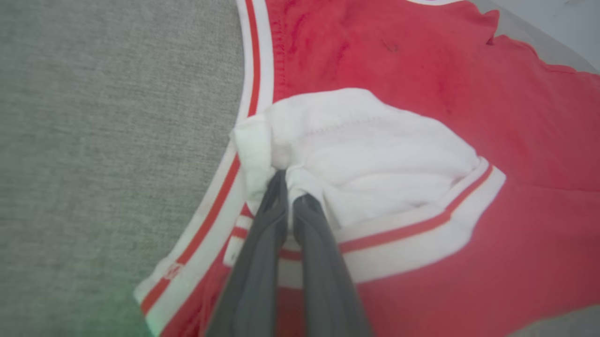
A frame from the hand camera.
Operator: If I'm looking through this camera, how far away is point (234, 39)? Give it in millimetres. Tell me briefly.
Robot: From the lens, point (234, 39) is about 123 mm away.
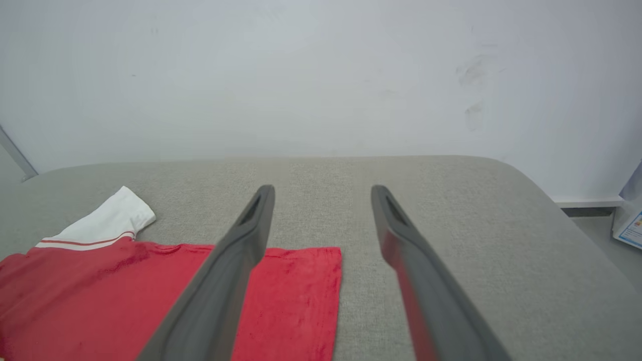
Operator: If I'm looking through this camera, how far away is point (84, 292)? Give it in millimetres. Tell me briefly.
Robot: From the lens, point (84, 292) is about 265 mm away.
